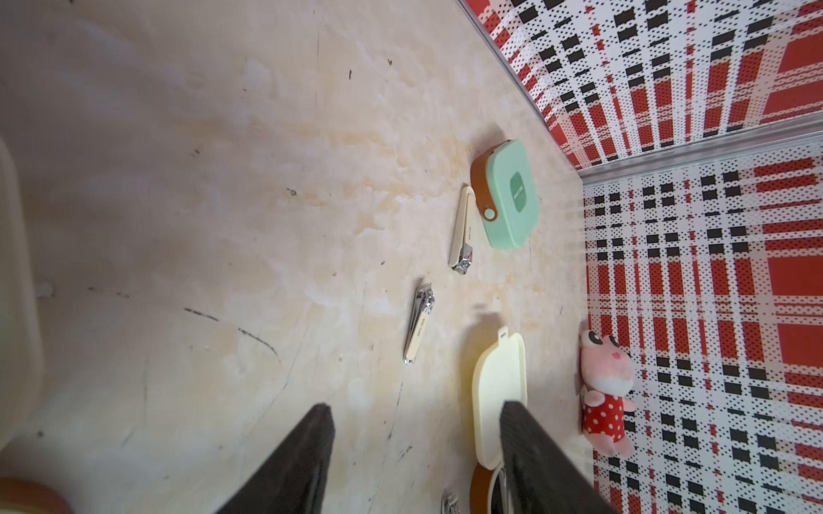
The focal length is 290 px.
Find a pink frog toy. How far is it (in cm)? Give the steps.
Location: (607, 370)
Edge pixels: (583, 395), (627, 393)
Apparent span = √((627 − 583)² + (395 − 393)²) = 44 px
Actual span ≈ 7.9 cm
Distance from the camera = focal length × actual span ÷ apparent span = 290 × 7.9 ÷ 44 = 52.1 cm
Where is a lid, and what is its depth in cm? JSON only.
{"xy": [498, 382], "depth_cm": 32.6}
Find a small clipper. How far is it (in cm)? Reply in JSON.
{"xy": [424, 298], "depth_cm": 23.1}
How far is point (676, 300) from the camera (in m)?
0.628
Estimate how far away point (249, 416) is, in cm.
14.0
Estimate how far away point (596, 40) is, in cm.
43.1
